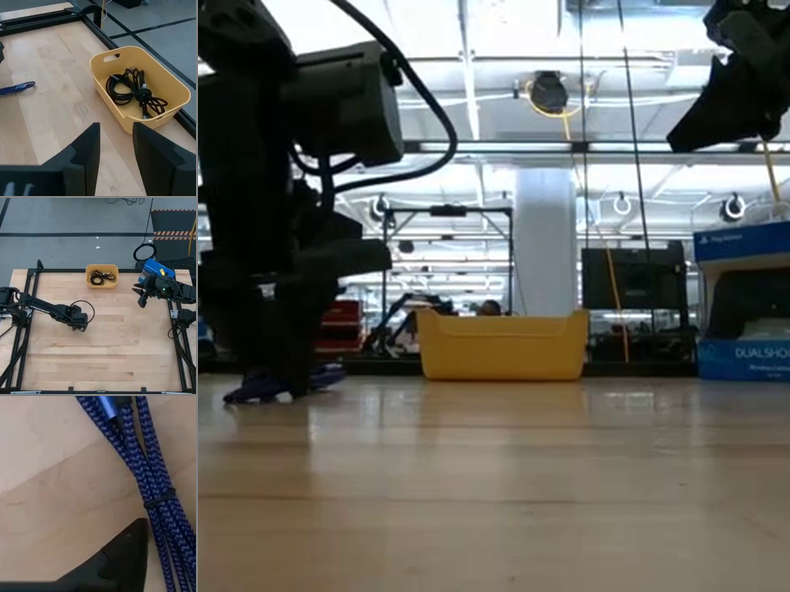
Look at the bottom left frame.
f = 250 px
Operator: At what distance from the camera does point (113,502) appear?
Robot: Around 0.108 m.
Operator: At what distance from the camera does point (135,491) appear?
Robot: Around 0.106 m.
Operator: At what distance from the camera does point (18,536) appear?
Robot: Around 0.117 m.
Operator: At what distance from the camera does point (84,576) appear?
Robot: Around 0.061 m.
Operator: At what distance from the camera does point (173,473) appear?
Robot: Around 0.102 m.
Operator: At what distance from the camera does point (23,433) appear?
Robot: Around 0.110 m.
